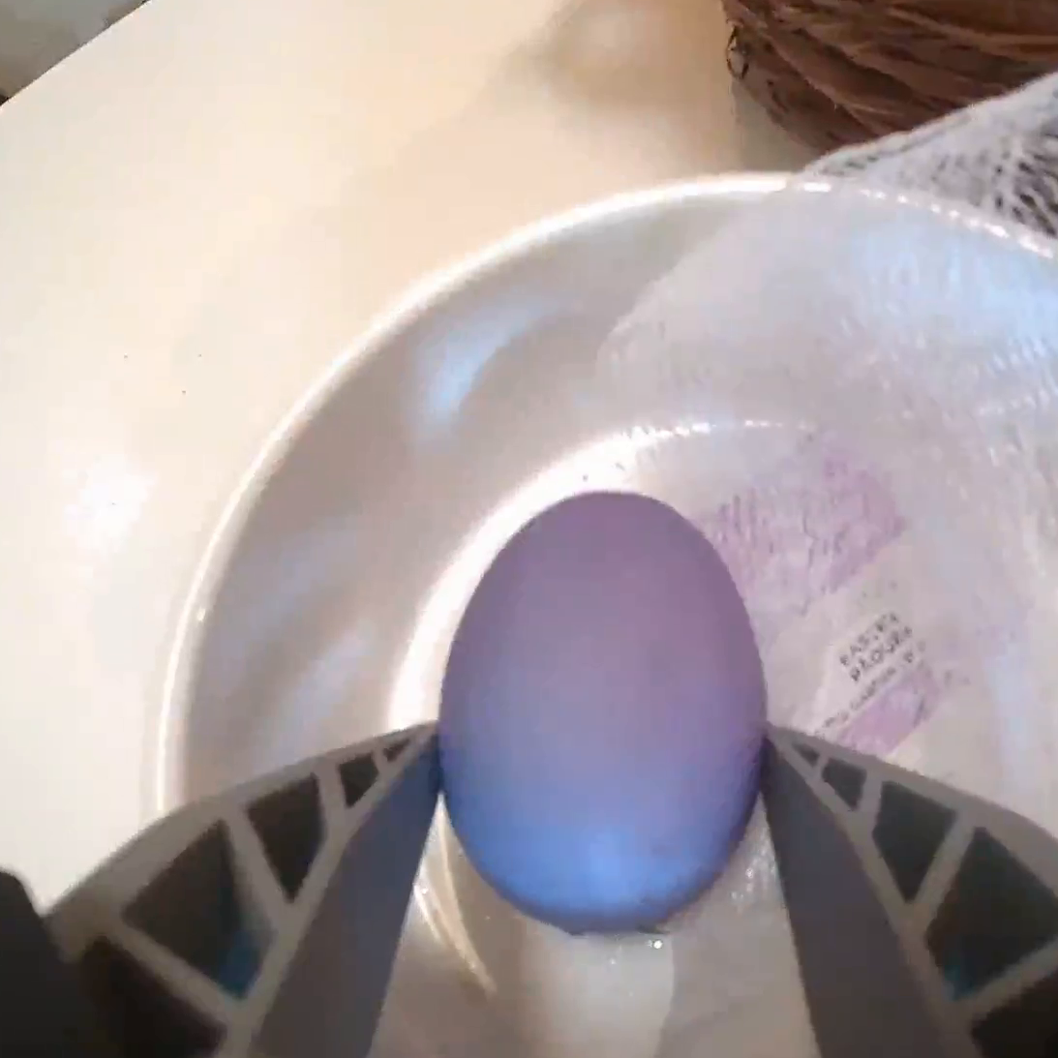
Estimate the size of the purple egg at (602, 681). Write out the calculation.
Actual span ≈ 5.6 cm
Edge pixels: (602, 493), (602, 930)
Apparent span = 930 - 493 = 437 px
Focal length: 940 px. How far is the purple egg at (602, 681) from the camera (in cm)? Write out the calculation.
Depth = focal length · actual span / apparent span = 940 · 5.6 / 437 = 12.0 cm
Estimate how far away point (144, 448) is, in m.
0.198
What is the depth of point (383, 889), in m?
0.099
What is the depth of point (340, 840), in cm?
9.2
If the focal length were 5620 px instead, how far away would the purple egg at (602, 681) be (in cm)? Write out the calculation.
Depth = focal length · actual span / apparent span = 5620 · 5.6 / 437 = 72.0 cm
